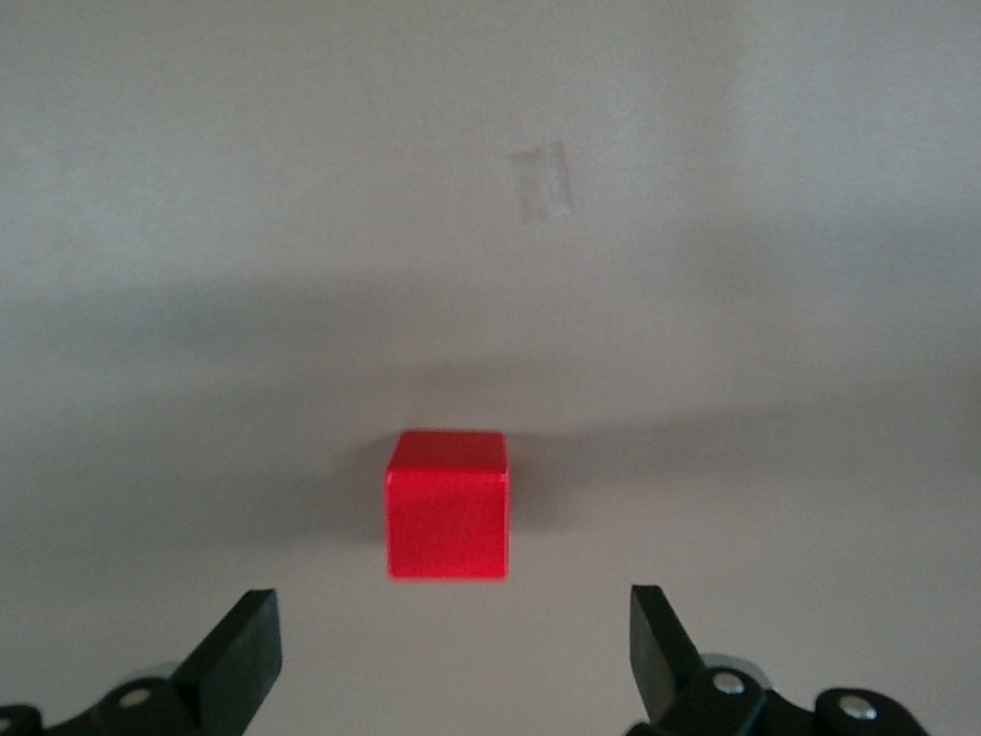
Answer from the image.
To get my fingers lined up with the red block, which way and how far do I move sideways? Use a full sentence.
The off-center distance of the red block from the gripper centerline is 0.008 meters left.

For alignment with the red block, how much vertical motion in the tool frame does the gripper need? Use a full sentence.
Relative to where the jaws point in the wrist view, the red block is 0.015 meters up.

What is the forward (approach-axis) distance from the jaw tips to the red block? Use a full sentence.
The forward offset of the red block from the gripper's fingertips along the gripper's axis is 0.073 meters.

